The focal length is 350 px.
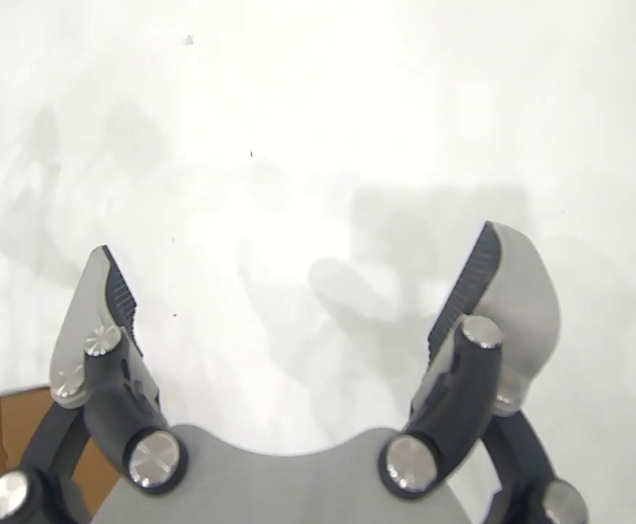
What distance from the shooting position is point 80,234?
0.840ft

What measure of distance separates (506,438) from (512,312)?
2.7 cm

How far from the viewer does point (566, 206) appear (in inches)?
5.41

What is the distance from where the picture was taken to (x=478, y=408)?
0.07 meters

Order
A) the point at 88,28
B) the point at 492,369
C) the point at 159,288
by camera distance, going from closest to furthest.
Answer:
the point at 492,369
the point at 159,288
the point at 88,28

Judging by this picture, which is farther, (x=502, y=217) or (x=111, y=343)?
(x=502, y=217)

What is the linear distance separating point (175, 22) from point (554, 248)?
267 millimetres

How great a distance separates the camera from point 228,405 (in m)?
0.19

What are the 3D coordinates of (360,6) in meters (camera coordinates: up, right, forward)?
(0.132, 0.024, 0.169)

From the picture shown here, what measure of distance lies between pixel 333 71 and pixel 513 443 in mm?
169

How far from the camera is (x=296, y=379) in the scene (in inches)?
7.04

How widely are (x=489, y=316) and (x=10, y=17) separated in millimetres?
591

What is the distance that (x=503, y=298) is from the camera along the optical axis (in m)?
0.08

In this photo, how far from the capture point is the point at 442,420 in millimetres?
69

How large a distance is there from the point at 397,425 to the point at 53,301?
27.6 centimetres

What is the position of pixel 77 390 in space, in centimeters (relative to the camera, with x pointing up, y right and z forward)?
(-2.8, -5.2, 7.2)

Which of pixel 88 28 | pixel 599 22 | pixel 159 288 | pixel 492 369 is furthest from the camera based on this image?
pixel 88 28

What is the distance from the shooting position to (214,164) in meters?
0.20

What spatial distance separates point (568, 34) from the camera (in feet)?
0.45

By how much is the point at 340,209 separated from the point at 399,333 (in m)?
0.06

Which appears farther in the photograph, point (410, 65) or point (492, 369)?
point (410, 65)

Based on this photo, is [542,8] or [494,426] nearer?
[494,426]

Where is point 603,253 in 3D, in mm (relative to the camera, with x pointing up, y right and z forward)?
(3, 101, 133)
